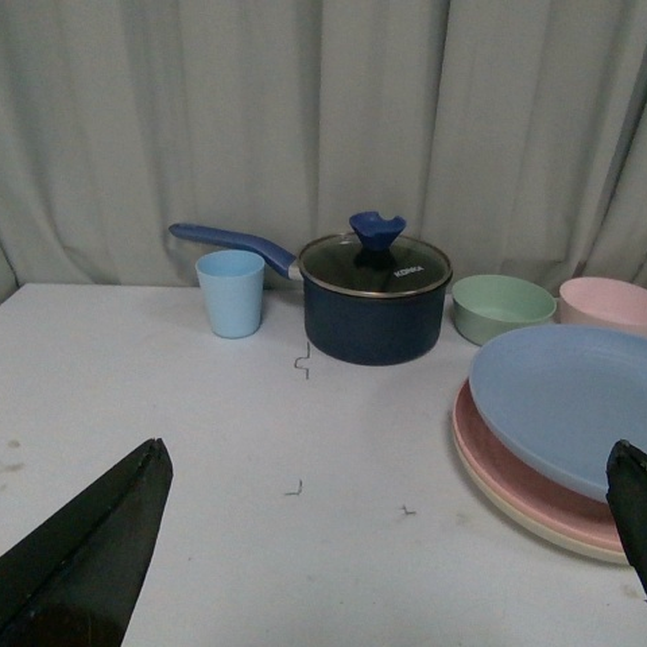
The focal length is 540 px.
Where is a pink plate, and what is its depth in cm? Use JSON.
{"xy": [576, 522], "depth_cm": 36.9}
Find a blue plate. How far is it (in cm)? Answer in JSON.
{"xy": [561, 391], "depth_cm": 48.5}
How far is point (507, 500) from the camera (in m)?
0.39
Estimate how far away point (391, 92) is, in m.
0.56
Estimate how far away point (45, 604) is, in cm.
6.4
